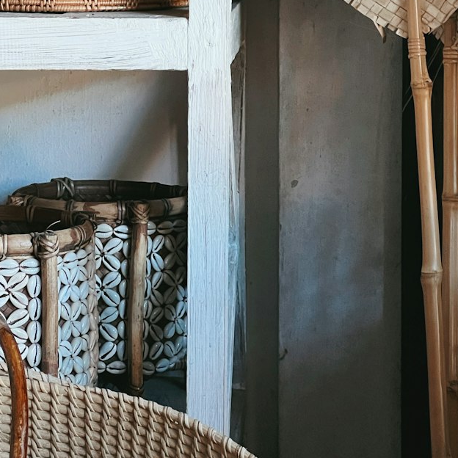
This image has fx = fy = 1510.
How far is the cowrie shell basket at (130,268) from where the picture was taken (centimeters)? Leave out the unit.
150

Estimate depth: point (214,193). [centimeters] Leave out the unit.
137

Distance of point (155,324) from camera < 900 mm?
no

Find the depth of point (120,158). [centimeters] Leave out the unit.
171

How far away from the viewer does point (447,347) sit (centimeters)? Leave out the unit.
146

